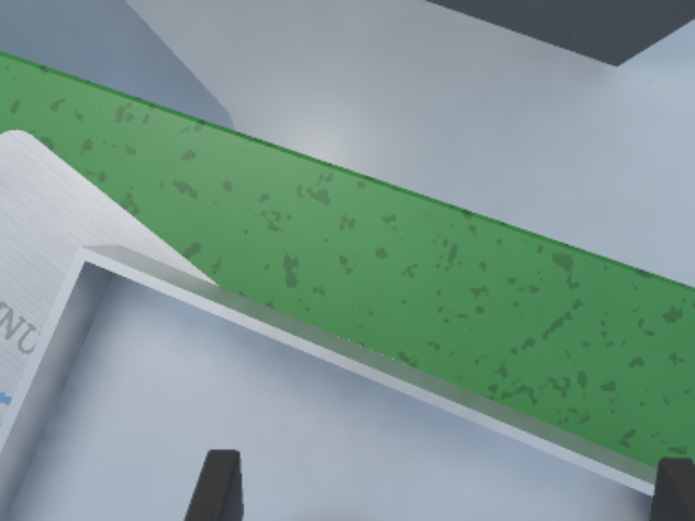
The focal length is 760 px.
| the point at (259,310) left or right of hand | left |
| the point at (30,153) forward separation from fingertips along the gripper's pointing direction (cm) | 16 |
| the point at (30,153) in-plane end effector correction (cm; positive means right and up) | [-15, 2] |
